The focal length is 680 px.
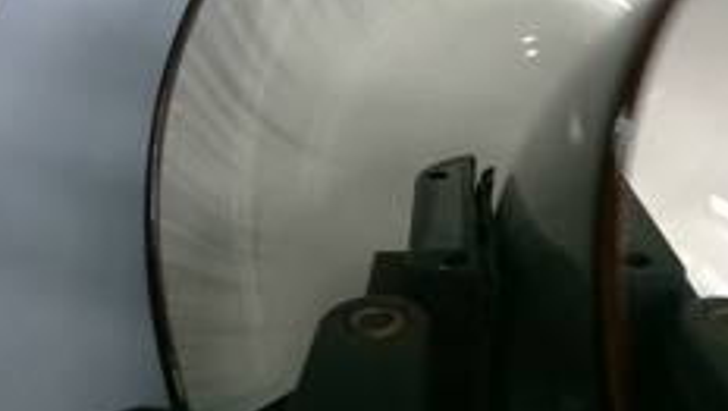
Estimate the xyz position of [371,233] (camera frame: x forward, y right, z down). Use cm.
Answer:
(12.5, 0.2, 0.5)

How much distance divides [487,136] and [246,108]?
53 mm

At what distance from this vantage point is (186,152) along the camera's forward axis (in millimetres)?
96

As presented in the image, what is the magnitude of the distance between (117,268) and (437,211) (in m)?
0.055

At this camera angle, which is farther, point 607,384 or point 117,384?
point 117,384

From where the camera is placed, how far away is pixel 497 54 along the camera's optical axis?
0.145 metres

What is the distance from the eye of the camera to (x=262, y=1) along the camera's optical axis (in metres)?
0.111

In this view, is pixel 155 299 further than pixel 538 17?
No

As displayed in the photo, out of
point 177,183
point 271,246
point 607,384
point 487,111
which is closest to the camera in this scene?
point 607,384

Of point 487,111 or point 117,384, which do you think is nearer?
point 117,384

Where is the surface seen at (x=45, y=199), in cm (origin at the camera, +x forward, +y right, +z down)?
(11.5, -5.0, -0.1)

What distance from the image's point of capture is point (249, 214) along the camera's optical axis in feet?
0.363

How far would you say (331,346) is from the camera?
7.1 cm

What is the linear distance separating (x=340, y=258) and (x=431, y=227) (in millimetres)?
33

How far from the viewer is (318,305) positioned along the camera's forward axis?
117 mm

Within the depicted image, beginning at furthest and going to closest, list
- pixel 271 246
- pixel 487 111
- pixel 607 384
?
pixel 487 111 > pixel 271 246 > pixel 607 384

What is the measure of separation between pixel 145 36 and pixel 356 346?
0.083m

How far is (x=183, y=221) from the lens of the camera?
94 millimetres

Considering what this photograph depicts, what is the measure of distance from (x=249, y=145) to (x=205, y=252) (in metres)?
0.020

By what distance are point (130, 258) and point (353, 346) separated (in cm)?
6.0

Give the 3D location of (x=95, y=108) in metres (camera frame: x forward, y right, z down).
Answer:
(0.122, -0.045, -0.017)

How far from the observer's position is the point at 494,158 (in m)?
0.138

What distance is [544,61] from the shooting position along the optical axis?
5.86 inches
